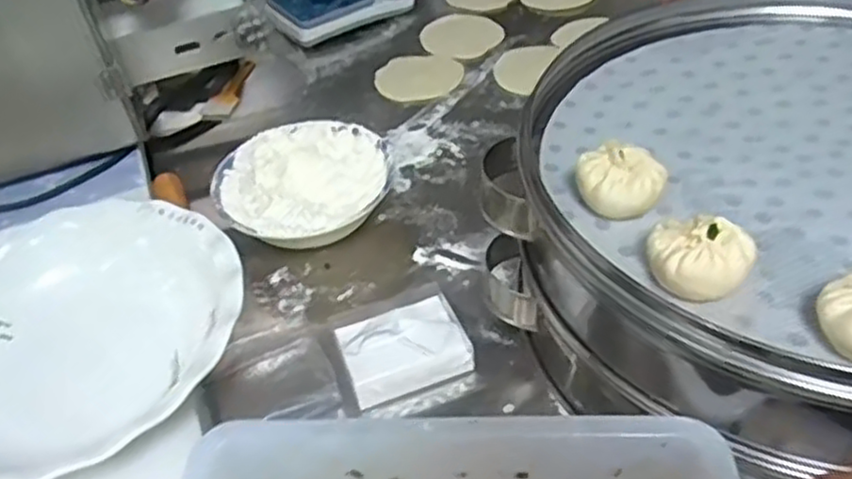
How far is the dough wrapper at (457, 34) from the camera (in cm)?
112.7
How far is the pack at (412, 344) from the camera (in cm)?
66.8
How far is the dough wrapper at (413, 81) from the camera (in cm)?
106.1
